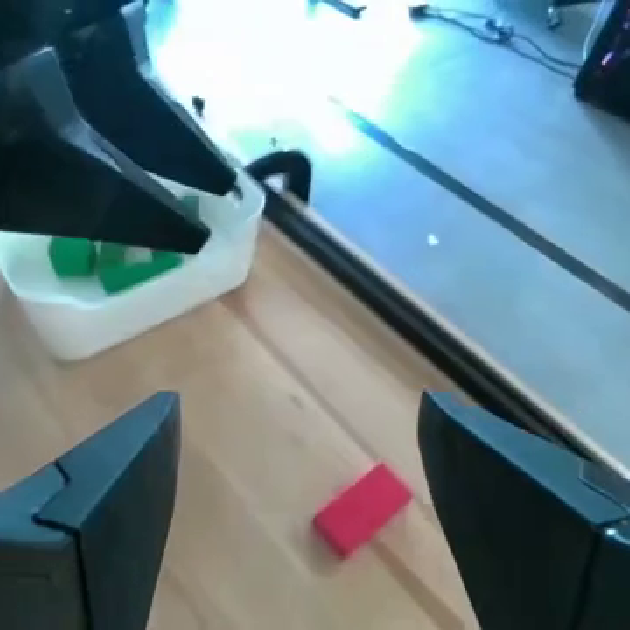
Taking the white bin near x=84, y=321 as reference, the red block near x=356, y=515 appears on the right side in the photo.
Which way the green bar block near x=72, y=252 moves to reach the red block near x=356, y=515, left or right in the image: right.
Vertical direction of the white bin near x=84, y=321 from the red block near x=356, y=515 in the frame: up
